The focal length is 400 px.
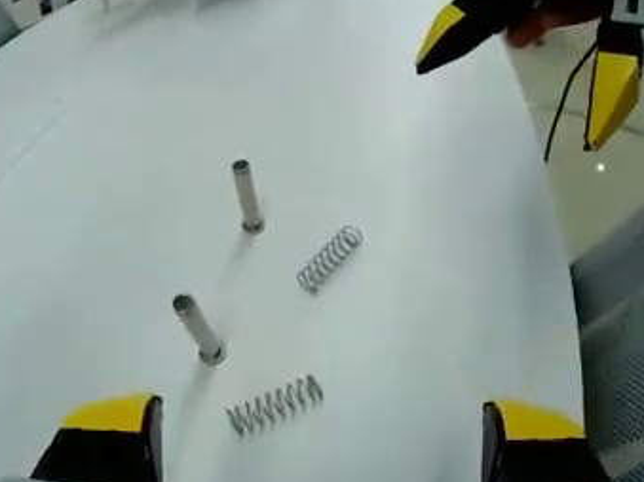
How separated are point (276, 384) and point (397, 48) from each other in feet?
1.486

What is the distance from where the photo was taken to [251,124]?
0.378 meters

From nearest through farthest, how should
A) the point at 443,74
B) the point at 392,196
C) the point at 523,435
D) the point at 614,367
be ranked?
the point at 523,435
the point at 614,367
the point at 392,196
the point at 443,74

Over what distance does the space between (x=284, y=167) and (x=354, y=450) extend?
0.229 m

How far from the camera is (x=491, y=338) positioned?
227 mm

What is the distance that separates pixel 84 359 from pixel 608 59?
1.107 feet

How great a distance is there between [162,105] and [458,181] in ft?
1.080

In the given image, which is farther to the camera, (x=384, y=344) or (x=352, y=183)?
(x=352, y=183)

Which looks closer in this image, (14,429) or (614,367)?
(14,429)

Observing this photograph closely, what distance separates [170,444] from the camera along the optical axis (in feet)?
0.625

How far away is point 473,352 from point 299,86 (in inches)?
13.09

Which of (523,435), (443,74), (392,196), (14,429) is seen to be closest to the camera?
(523,435)

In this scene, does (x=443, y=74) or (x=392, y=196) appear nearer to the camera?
(x=392, y=196)

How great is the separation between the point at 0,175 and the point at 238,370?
38.2 cm

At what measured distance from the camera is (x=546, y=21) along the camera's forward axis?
0.658 ft

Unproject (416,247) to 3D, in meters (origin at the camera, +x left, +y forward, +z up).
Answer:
(-0.066, 0.275, -0.005)

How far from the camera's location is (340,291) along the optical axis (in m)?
0.255

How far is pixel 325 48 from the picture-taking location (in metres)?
0.492

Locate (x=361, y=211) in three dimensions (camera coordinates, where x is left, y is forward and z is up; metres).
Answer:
(-0.030, 0.298, 0.022)

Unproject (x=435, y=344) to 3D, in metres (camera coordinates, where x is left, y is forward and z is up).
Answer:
(-0.067, 0.228, -0.062)

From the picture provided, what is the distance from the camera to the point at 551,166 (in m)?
1.553

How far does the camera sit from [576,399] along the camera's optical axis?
195 millimetres

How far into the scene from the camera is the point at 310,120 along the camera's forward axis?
377 mm
